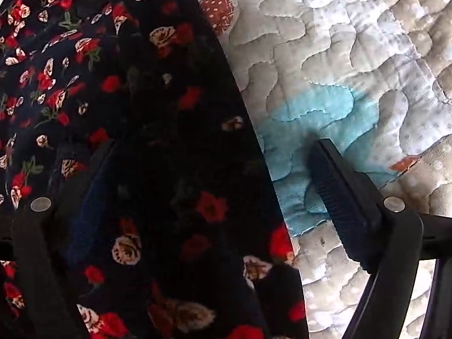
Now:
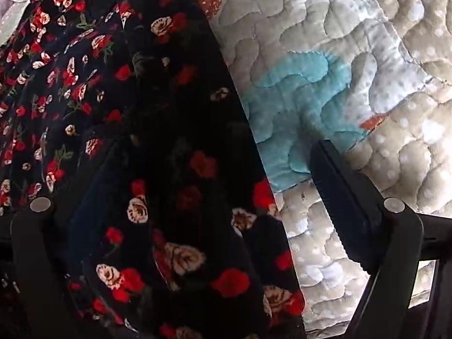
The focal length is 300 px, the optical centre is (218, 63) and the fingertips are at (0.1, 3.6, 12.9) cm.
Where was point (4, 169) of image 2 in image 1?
out of view
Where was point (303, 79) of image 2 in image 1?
[326, 116]
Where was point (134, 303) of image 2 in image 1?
out of view
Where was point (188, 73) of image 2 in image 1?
[193, 97]
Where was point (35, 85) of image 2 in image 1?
[5, 83]
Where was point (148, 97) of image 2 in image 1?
[144, 120]
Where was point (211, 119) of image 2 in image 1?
[221, 154]
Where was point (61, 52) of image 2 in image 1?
[38, 51]
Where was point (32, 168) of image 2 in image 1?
out of view
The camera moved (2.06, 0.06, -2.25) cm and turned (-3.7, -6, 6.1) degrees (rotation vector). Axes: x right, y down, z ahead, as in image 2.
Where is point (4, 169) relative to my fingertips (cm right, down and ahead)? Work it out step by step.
Same point in image 1: out of view, so can't triangulate
Estimated depth ≈ 23.9 cm
Right of the camera ≈ -22.3 cm
Down from the camera ≈ 11.1 cm
From the fingertips = (right, down, depth) − fingertips = (-22.3, 11.1, 23.9) − (0.1, 3.6, 12.9) = (-22.4, 7.5, 11.0) cm
Between the fingers? no
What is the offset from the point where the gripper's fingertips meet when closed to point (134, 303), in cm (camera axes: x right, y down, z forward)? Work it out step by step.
Same point in image 1: out of view, so can't triangulate
Estimated depth ≈ 11.3 cm
Right of the camera ≈ -4.3 cm
Down from the camera ≈ 12.4 cm
From the fingertips = (right, down, depth) − fingertips = (-4.3, 12.4, 11.3) − (0.1, 3.6, 12.9) = (-4.4, 8.8, -1.6) cm
Between the fingers? no
